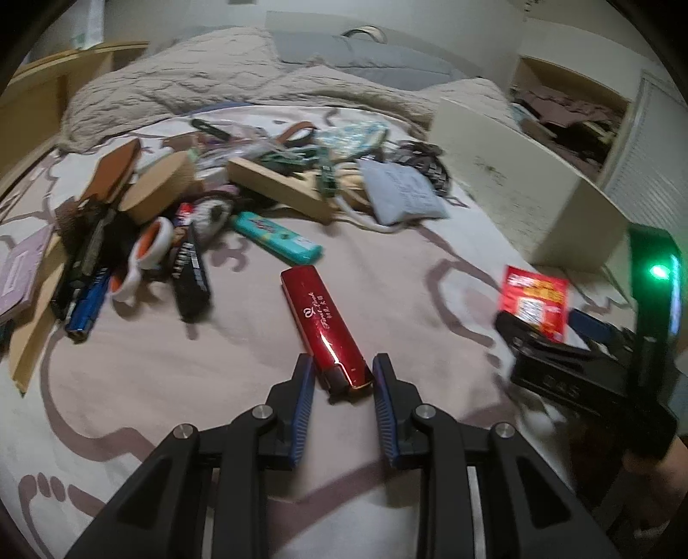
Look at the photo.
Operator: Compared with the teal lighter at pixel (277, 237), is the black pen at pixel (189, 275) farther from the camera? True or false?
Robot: False
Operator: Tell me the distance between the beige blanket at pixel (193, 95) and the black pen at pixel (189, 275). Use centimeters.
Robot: 58.0 cm
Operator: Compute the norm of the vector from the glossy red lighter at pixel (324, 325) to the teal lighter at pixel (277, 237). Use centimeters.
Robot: 8.0 cm
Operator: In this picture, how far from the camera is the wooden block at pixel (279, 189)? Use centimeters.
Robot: 19.2 cm
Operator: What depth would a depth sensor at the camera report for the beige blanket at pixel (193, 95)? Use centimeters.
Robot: 40.3 cm
